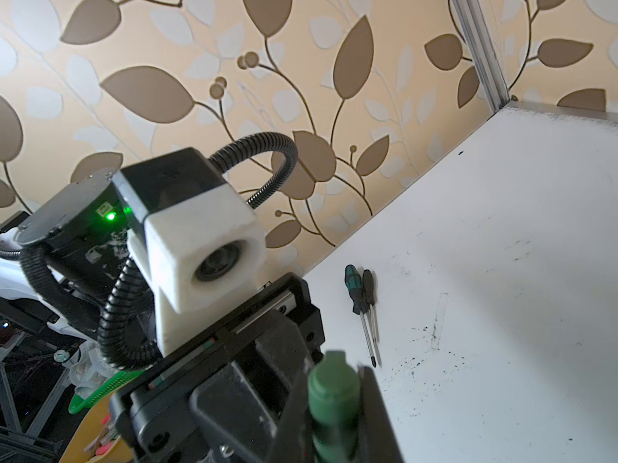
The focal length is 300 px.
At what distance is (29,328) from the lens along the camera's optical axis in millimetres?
404

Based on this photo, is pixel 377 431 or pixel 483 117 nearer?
pixel 377 431

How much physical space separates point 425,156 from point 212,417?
0.75m

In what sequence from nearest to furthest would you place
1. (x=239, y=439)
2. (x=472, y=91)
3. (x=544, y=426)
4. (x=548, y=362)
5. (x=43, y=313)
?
(x=239, y=439) → (x=544, y=426) → (x=548, y=362) → (x=43, y=313) → (x=472, y=91)

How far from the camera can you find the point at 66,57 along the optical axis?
1.793ft

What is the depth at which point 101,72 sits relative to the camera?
56.3 centimetres

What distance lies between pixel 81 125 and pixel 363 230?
60.0cm

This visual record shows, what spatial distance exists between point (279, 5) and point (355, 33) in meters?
0.16

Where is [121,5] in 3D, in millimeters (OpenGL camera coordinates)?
(-320, 366, -526)

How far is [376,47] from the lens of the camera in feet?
2.03

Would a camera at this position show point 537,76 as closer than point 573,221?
No

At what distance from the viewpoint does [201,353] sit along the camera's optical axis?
0.15m

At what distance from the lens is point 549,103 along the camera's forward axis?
1.906 ft

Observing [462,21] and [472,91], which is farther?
[472,91]

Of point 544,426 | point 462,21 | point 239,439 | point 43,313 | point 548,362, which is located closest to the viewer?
point 239,439

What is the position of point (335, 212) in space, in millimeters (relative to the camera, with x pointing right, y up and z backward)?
(73, 49, -767)

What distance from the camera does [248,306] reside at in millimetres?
167

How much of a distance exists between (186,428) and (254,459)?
0.132 ft

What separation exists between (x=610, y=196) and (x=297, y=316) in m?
0.47

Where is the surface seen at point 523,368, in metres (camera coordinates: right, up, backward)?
(0.245, -0.146, -0.331)

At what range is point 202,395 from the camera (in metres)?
0.13

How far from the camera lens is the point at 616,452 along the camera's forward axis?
250mm

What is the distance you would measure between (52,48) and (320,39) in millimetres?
472
